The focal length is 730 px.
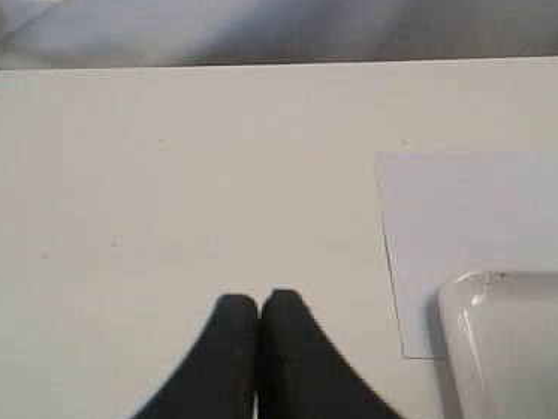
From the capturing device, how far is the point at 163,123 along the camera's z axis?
0.609 meters

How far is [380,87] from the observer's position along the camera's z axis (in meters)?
0.653

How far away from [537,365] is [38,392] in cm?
24.8

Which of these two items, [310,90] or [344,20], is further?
[344,20]

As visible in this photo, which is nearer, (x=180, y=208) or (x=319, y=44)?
(x=180, y=208)

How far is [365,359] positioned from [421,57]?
0.601m

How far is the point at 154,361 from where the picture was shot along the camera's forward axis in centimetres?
38.5

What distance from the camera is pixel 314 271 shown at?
1.448ft

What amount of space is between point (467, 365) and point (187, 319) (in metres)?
0.149

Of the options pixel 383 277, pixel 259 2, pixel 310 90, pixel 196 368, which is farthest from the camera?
pixel 259 2

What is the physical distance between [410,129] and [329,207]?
0.129 metres

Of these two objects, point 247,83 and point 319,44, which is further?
point 319,44

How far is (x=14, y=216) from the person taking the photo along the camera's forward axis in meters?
0.502

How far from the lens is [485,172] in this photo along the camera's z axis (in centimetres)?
52.7

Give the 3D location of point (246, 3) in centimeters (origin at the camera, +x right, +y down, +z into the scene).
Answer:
(-3.8, -24.0, 85.0)

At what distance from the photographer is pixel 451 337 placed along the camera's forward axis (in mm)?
384

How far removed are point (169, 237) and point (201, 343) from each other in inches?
14.99

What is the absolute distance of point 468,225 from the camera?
475 millimetres

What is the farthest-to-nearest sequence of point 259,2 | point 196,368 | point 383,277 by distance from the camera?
point 259,2
point 383,277
point 196,368

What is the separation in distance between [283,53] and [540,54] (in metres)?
0.314

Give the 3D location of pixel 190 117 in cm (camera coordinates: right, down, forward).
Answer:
(-7.5, -7.8, 61.8)

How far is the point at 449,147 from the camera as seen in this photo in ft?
1.835

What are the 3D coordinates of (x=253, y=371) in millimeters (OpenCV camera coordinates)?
(-3, 20, 93)
